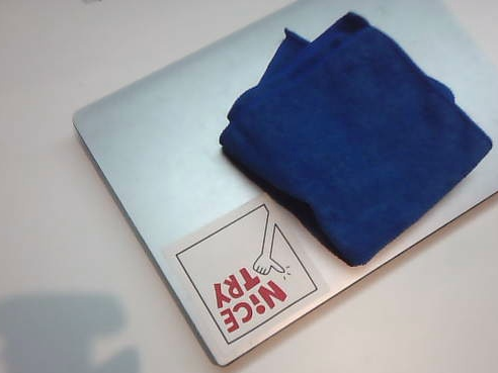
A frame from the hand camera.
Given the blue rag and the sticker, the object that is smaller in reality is the sticker.
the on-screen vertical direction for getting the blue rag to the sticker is down
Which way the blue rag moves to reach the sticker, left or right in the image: left.
